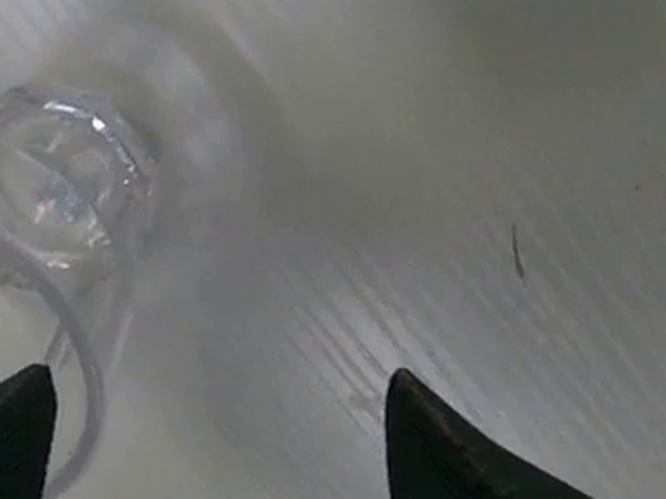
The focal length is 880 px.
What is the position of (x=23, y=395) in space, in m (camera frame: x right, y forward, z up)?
(-0.046, 0.124, -0.022)

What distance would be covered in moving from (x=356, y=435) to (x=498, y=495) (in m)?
0.127

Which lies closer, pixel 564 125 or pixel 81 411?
pixel 564 125

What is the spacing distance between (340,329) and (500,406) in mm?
42

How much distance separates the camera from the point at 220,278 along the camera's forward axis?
0.655 ft

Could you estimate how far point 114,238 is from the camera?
0.197m

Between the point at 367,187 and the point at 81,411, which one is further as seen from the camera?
the point at 81,411

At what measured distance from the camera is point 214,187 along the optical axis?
0.189 metres

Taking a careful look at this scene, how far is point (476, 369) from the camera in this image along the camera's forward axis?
7.97 inches

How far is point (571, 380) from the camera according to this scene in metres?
0.201

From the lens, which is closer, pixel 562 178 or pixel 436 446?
pixel 436 446

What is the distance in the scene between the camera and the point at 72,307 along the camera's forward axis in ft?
0.683

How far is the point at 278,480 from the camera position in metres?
0.225

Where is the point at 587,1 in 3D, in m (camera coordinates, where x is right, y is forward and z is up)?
(0.045, 0.164, 0.045)

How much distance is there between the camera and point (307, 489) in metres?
0.226

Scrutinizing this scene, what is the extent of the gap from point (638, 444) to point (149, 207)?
0.125 meters

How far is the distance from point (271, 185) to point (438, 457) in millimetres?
95

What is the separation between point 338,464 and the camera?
0.220 metres

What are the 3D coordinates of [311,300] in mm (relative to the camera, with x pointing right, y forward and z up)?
(-5, 199, -12)

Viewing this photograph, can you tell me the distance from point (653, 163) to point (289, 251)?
0.249ft

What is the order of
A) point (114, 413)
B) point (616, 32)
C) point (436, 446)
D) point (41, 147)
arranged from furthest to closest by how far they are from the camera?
point (114, 413)
point (41, 147)
point (616, 32)
point (436, 446)

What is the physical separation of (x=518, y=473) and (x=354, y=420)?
116mm

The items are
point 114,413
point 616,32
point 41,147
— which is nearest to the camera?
point 616,32
